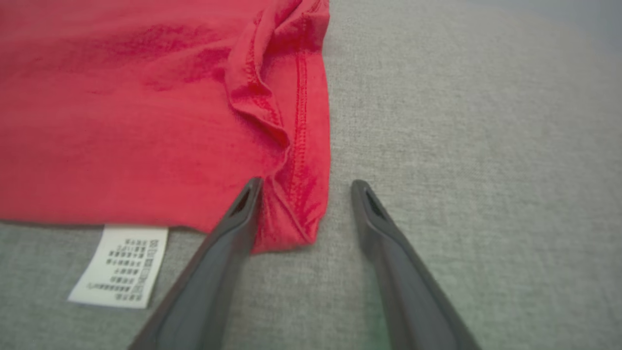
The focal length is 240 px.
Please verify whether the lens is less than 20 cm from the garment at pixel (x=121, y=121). yes
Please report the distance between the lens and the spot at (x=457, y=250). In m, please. 0.088 m from the camera.
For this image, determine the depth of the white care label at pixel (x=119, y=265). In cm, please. Estimated at 8.2 cm.
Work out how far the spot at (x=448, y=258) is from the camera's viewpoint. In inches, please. Close to 3.4 in.
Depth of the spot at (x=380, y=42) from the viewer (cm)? I'd estimate 17.2 cm.
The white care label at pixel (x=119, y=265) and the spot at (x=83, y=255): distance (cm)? Straight line: 1.6 cm.
